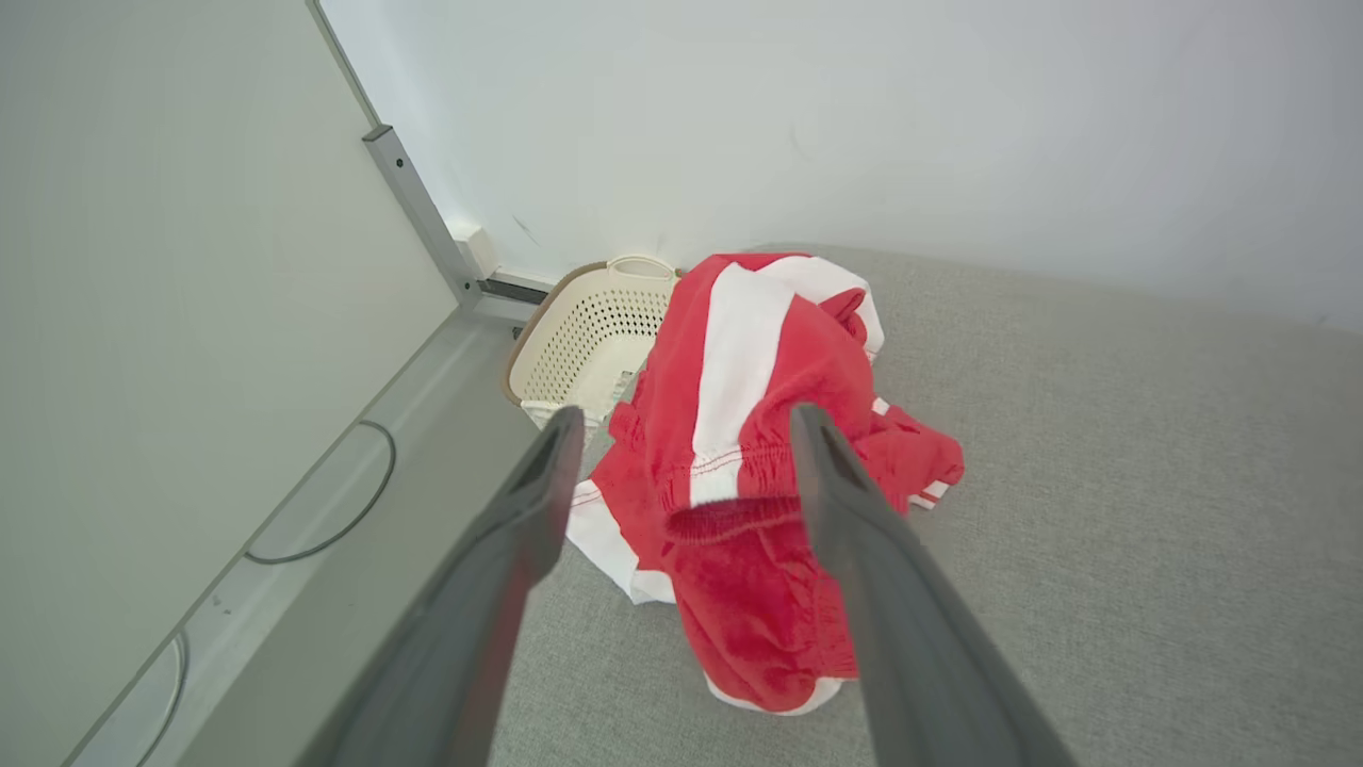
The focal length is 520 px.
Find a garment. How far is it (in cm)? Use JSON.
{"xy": [746, 446], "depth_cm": 18.7}
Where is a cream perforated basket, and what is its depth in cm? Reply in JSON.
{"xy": [579, 319], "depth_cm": 86.3}
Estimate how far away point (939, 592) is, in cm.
6.8
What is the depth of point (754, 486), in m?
0.179
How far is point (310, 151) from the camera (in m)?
0.691
